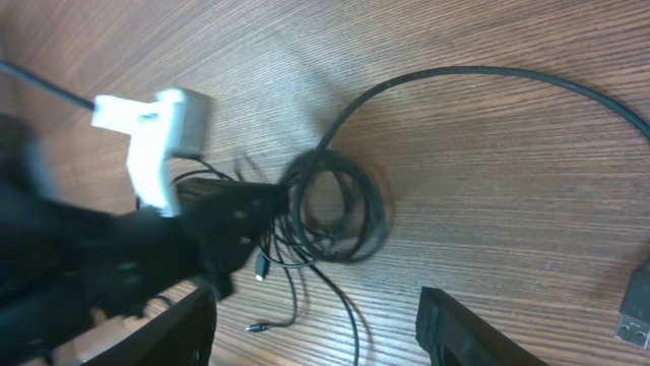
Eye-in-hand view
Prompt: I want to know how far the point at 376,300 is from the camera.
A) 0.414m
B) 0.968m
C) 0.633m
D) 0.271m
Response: D) 0.271m

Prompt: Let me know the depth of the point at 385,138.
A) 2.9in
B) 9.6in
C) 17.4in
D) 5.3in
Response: B) 9.6in

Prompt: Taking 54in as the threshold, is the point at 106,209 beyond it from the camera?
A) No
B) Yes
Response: A) No

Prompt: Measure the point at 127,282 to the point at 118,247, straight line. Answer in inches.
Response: 0.8in.

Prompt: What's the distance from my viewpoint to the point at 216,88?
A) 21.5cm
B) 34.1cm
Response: B) 34.1cm

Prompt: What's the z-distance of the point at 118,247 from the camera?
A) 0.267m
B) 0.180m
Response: B) 0.180m

